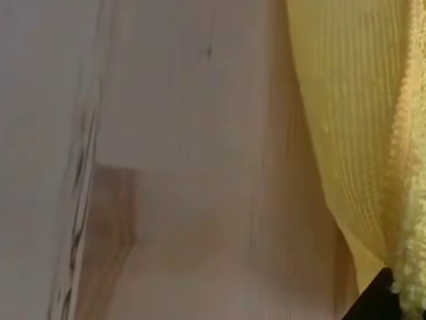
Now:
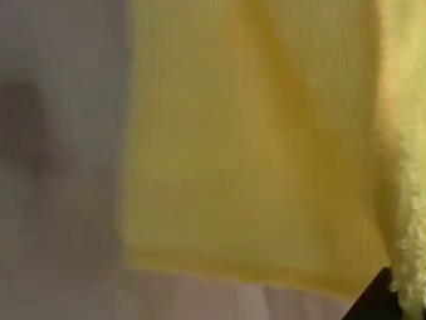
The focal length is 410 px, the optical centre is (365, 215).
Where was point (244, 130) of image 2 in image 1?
out of view
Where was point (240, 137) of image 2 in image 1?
out of view
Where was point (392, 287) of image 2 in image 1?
on the gripper
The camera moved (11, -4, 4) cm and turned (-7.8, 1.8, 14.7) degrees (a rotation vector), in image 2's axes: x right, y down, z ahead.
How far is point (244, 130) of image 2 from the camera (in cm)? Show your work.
In image 1: out of view, so can't triangulate
Depth ≈ 15.4 cm
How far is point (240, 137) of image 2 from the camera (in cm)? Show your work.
In image 1: out of view, so can't triangulate
Depth ≈ 15.4 cm
